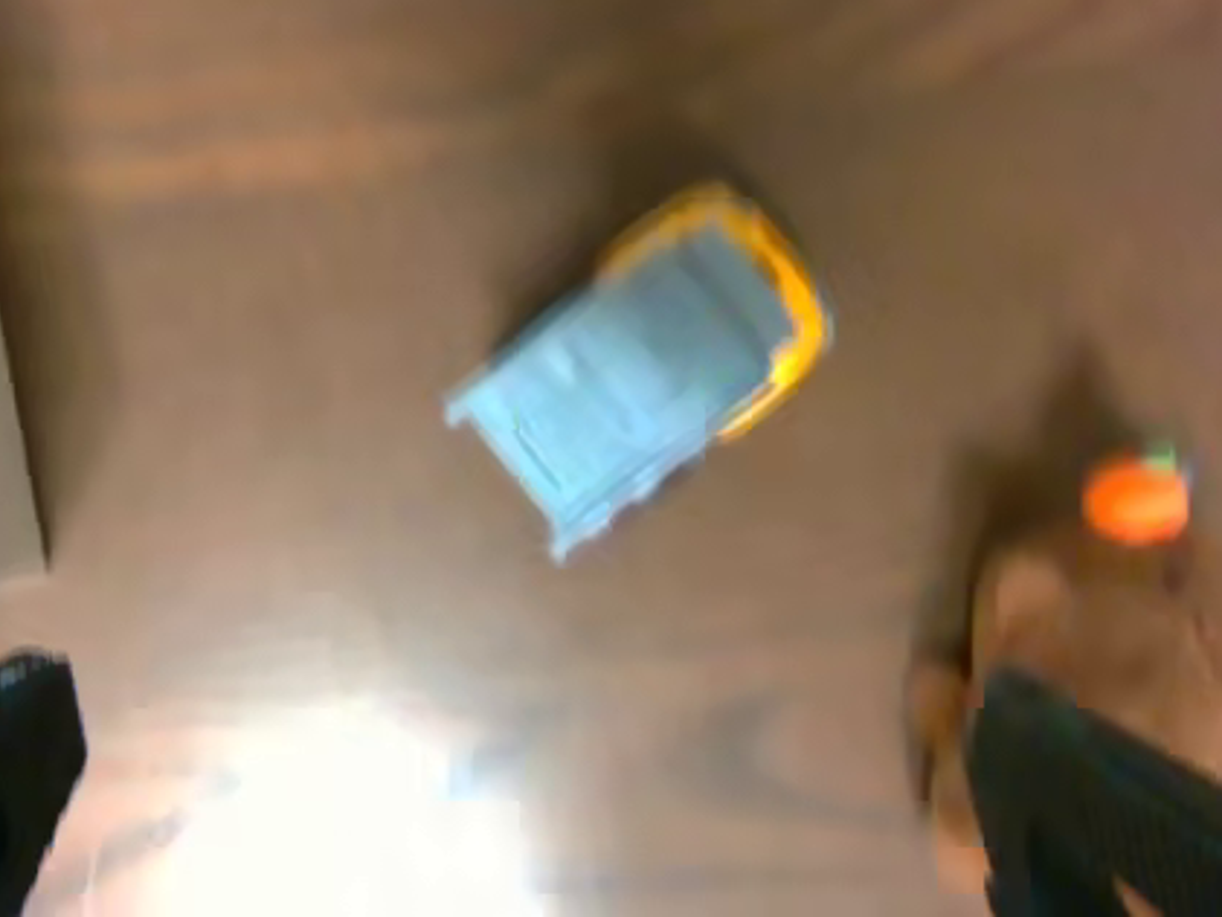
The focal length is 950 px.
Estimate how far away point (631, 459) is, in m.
0.229
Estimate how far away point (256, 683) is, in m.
0.296
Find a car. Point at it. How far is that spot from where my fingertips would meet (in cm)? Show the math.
Where the fingertips would meet: at (509, 736), depth: about 9.5 cm
Car: at (642, 367), depth: about 22.3 cm
Ahead = object depth - fingertip depth = 22.3 - 9.5 = 12.8 cm
Right of the fingertips: about 3.1 cm
Down from the fingertips: about -4.0 cm
Total distance = sqrt(ahead^2 + right^2 + down^2) = sqrt(12.8^2 + 3.1^2 + (-4.0)^2) = 13.8 cm
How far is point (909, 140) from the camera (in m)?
0.293
